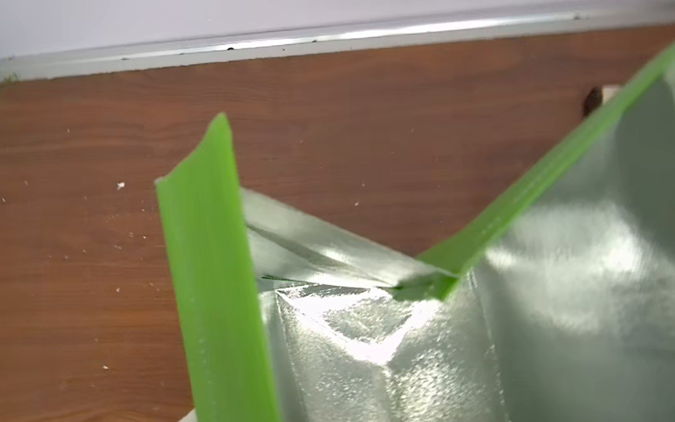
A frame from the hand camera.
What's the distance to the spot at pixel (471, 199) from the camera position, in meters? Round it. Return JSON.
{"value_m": 0.44}
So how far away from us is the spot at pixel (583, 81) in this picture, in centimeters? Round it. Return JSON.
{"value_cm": 51}
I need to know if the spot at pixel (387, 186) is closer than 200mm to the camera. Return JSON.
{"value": false}
